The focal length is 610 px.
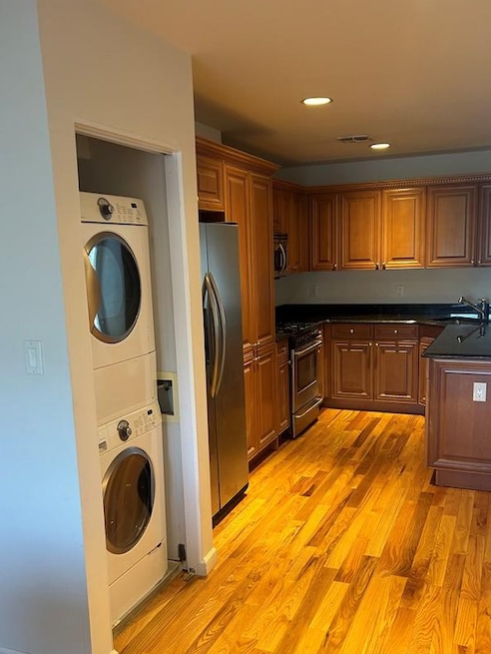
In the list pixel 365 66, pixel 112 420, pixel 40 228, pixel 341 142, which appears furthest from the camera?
pixel 341 142

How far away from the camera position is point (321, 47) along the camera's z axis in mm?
2695

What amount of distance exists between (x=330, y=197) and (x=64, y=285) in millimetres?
4586

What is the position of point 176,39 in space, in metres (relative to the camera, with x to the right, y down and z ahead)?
(-0.29, -1.18, 2.58)

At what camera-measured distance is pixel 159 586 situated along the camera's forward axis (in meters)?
2.88

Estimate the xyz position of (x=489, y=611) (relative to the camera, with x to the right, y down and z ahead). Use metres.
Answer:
(1.09, 1.27, 2.62)

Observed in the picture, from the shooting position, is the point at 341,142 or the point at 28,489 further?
the point at 341,142

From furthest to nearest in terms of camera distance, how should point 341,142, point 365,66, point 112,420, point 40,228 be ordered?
point 341,142 → point 365,66 → point 112,420 → point 40,228

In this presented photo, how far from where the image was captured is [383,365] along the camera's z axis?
593 centimetres

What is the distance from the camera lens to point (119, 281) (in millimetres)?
2574

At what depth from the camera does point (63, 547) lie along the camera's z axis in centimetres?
217

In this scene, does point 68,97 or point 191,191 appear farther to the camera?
point 191,191

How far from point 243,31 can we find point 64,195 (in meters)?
1.03

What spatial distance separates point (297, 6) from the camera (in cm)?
224

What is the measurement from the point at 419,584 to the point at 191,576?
1.13 metres

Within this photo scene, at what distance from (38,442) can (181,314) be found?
931 mm

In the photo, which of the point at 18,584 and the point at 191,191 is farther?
the point at 191,191

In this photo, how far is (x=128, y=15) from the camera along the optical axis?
92.0 inches

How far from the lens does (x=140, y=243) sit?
2719mm

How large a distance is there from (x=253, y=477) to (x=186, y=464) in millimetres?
1544

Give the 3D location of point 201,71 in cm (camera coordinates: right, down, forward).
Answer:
(-22, -124, 302)

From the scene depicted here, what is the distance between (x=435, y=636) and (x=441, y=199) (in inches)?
170

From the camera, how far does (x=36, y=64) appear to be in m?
1.99
